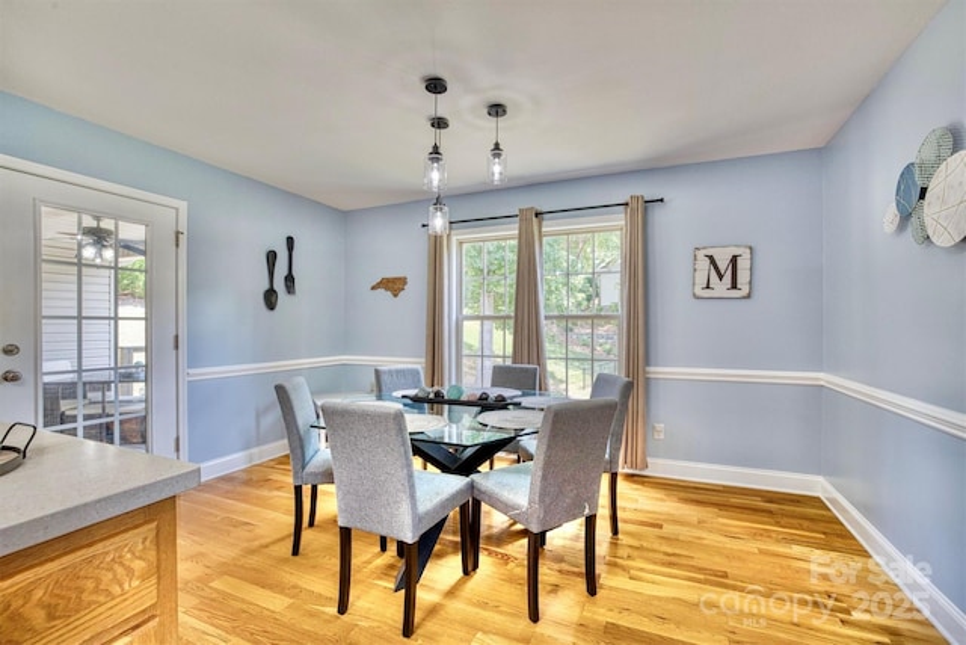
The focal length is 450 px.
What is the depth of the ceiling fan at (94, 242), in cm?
277.3
